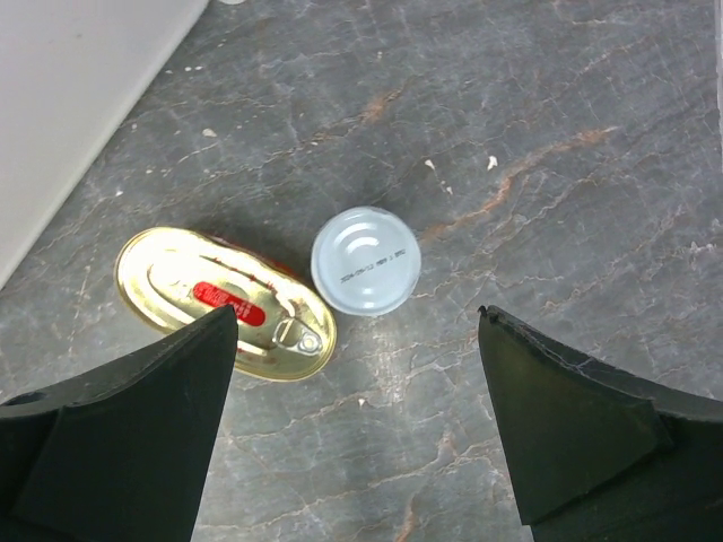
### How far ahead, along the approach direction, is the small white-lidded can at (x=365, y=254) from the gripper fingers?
4 inches

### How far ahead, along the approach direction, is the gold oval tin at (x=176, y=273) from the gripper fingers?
4 inches

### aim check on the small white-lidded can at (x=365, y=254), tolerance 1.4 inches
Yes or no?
No

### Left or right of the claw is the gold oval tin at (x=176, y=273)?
Left

